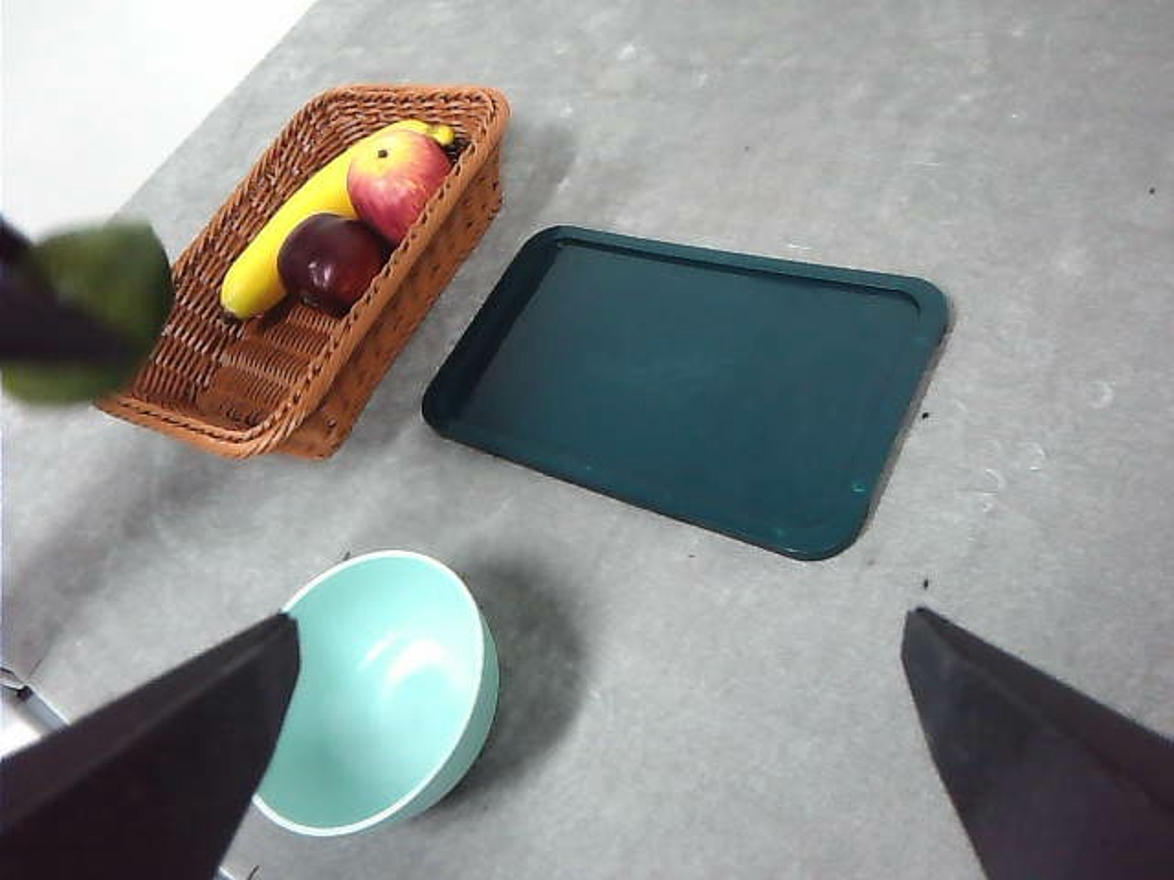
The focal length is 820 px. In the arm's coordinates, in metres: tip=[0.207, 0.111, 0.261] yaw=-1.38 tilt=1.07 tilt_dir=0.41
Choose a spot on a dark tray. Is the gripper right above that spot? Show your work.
Dark tray: pixel (688, 385)
Spot straight below the gripper: below the picture
Error right in the picture ≈ -0.038 m
Error up in the picture ≈ 0.243 m
Picture right, in the arm's axes = (cos(yaw), sin(yaw)) = (cos(-1.38), sin(-1.38)) = (0.190, -0.982)
Picture up, in the arm's axes = (-sin(yaw), cos(yaw)) = (0.982, 0.190)
Move = error right * picture right + error up * picture up = -0.038 * (0.190, -0.982) + 0.243 * (0.982, 0.190) = (0.231, 0.083) m
Target = tip + move = (0.207, 0.111) + (0.231, 0.083) = (0.438, 0.194) m
Distance to move = sqrt(0.231^2 + 0.083^2) = 0.245 m
Lined up (within 0.02 m)? 0.245 >= 0.02, so no
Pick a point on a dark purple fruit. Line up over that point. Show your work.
Dark purple fruit: pixel (332, 263)
Spot straight below the gripper: below the picture
Error right in the picture ≈ -0.237 m
Error up in the picture ≈ 0.343 m
Picture right, in the arm's axes = (cos(yaw), sin(yaw)) = (cos(-1.38), sin(-1.38)) = (0.190, -0.982)
Picture up, in the arm's axes = (-sin(yaw), cos(yaw)) = (0.982, 0.190)
Move = error right * picture right + error up * picture up = -0.237 * (0.190, -0.982) + 0.343 * (0.982, 0.190) = (0.292, 0.298) m
Target = tip + move = (0.207, 0.111) + (0.292, 0.298) = (0.499, 0.409) m
Distance to move = sqrt(0.292^2 + 0.298^2) = 0.417 m
Lined up to begin with (within 0.02 m)? 0.417 >= 0.02, so no
